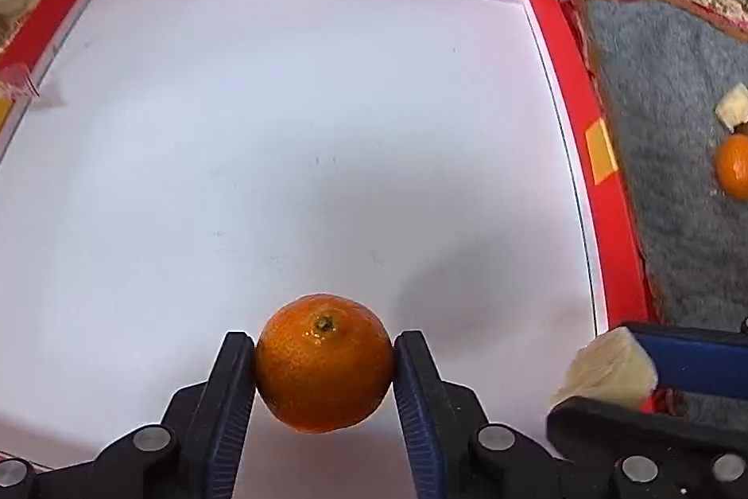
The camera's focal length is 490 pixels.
[request] Would pulling the chunk toward the orange mandarin at [324, 372] mean dragging it to the right in the image?
A) yes
B) no
[reply] B
[request] On the horizontal interval spanning the centers of the chunk and the orange mandarin at [324, 372], which end, left or right, is the orange mandarin at [324, 372] at?
A) right
B) left
[reply] B
